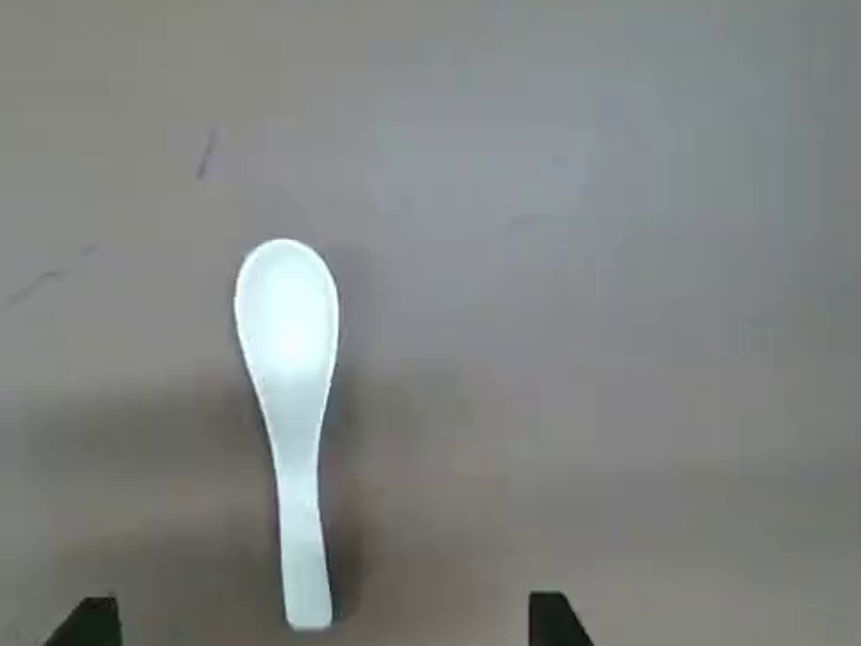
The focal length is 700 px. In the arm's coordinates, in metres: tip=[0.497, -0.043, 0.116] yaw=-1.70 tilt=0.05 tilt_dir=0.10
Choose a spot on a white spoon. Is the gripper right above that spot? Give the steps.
White spoon: pixel (285, 287)
Spot straight below the gripper: (351, 480)
Offset right in the picture ≈ -0.023 m
Offset up in the picture ≈ 0.074 m
Picture right, in the arm's axes = (cos(yaw), sin(yaw)) = (cos(-1.70), sin(-1.70)) = (-0.129, -0.992)
Picture up, in the arm's axes = (-sin(yaw), cos(yaw)) = (0.992, -0.129)
Move = offset right * picture right + offset up * picture up = -0.023 * (-0.129, -0.992) + 0.074 * (0.992, -0.129) = (0.076, 0.013) m
New position = tip + move = (0.497, -0.043) + (0.076, 0.013) = (0.573, -0.030) m
Distance to move = sqrt(0.076^2 + 0.013^2) = 0.077 m
Lined up (within 0.02 m)? 0.077 >= 0.02, so no
